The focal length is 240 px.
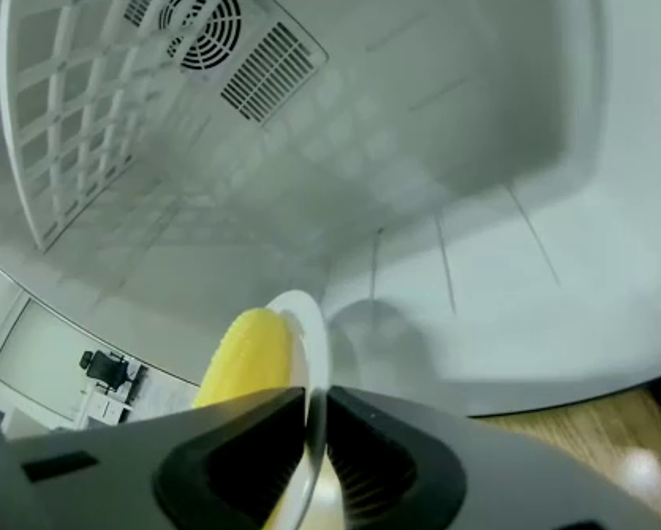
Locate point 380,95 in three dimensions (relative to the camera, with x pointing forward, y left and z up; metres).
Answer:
(0.176, -0.042, 0.141)

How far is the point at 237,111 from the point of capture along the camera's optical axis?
202 millimetres

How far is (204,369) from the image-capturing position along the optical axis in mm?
227

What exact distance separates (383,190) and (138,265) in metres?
0.269

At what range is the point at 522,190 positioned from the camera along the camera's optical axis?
152mm

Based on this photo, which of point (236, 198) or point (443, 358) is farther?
point (236, 198)

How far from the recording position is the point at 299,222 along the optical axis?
29.9 centimetres

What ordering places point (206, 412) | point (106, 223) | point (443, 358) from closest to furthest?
point (206, 412), point (443, 358), point (106, 223)

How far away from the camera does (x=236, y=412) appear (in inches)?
2.84

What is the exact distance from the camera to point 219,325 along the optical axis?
0.257 meters

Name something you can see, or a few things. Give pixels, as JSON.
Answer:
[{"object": "round fan vent", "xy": [201, 22]}, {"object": "white wire shelf", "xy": [78, 67]}]

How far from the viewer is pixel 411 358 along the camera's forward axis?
145 mm

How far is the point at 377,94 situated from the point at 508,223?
14.4 cm

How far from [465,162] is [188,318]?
319mm

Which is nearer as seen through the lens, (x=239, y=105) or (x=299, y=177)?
(x=239, y=105)

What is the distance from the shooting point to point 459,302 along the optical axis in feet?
0.474

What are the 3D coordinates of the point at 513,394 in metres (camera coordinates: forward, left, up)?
(0.095, -0.093, -0.064)

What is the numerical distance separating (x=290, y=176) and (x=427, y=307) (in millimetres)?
193
